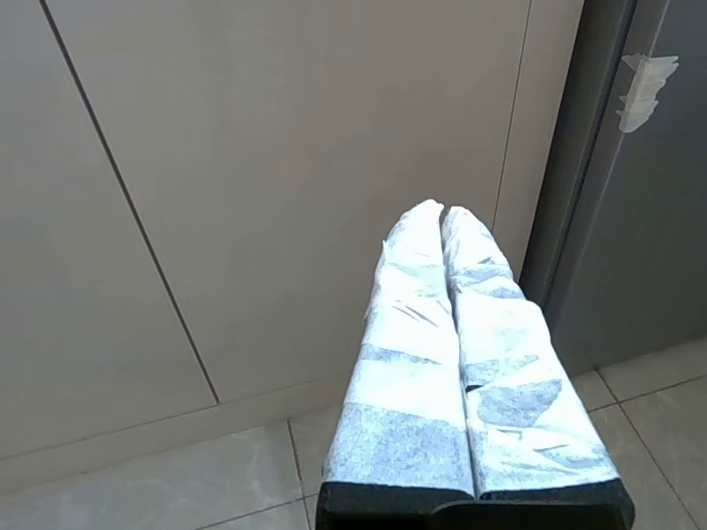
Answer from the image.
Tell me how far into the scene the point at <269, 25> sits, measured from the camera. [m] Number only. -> 0.507
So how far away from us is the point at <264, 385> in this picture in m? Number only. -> 0.916
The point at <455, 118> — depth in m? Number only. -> 0.626
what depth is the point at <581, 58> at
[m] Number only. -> 0.653
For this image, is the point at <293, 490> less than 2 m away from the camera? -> Yes.
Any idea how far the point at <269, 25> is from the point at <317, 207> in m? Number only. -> 0.223
